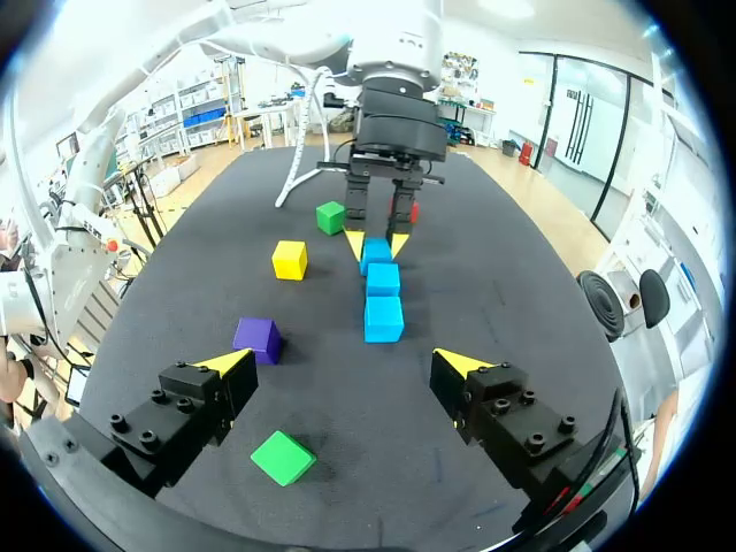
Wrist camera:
Prompt: Shifting the purple cube seen at <257, 334> which way, left or right in the camera view, would widen the horizontal gap between it and the light-blue cube seen at <384, 315>?
A) left
B) right
Response: A) left

Prompt: Was the camera aimed too far left to have the purple cube seen at <257, 334> centred?
A) no
B) yes
Response: A) no

Prompt: Imagine walking toward the camera from a point far beyond both objects along its line of sight. Which would you reach second, the green cube seen at <330, 213> or the purple cube seen at <257, 334>?
A) the purple cube
B) the green cube
Response: A) the purple cube

